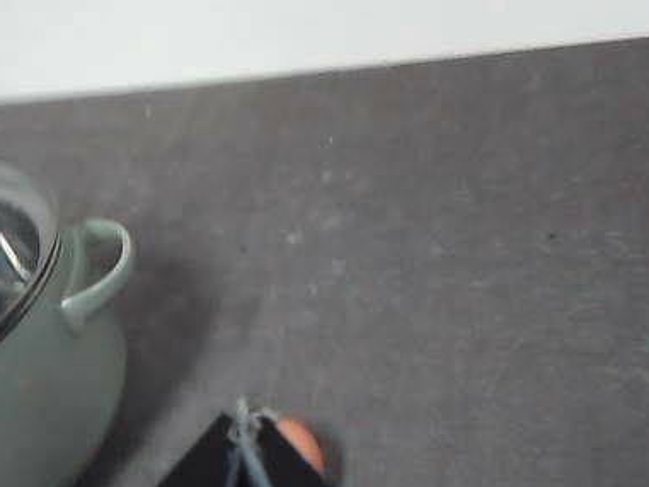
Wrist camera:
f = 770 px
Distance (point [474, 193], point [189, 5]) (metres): 0.355
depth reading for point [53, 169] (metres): 0.718
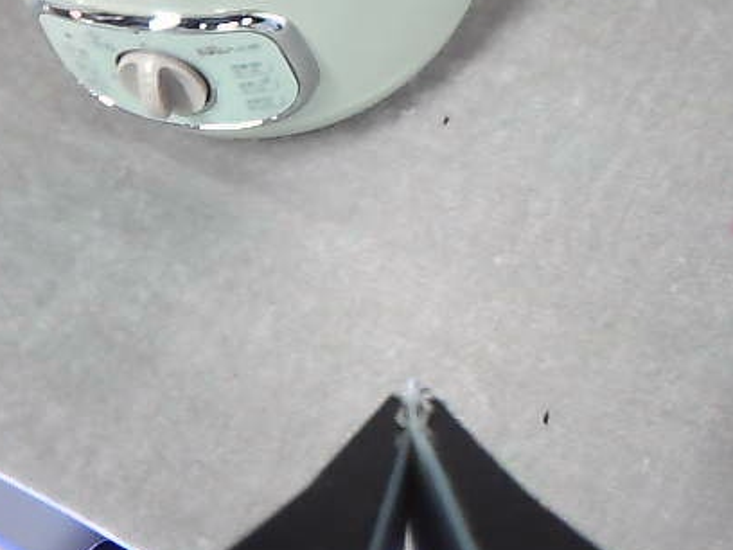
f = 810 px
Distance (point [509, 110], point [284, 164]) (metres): 0.123
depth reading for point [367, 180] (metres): 0.423
